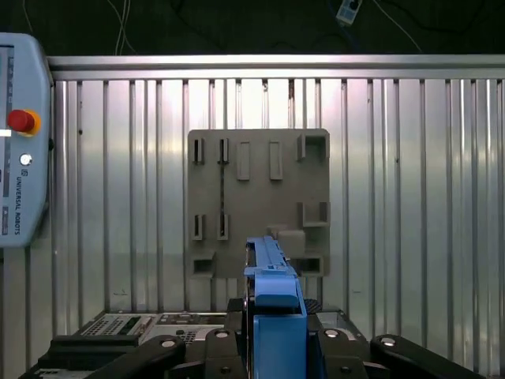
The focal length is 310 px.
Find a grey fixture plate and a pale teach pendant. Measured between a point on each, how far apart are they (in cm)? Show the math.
Grey fixture plate: at (237, 198), depth ≈ 46.1 cm
Pale teach pendant: at (22, 181), depth ≈ 42.9 cm
Gap across the image ≈ 29.8 cm
Depth gap = 46.1 - 42.9 = 3.2 cm
Distance = √(gap across the image² + depth gap²) = √(29.8² + 3.2²) = 30.0 cm
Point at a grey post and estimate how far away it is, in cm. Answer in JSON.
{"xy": [289, 238], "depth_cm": 32.3}
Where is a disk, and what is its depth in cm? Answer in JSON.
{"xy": [270, 272], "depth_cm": 14.3}
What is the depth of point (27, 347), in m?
0.466
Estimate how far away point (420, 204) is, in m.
0.473
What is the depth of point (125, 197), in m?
0.469
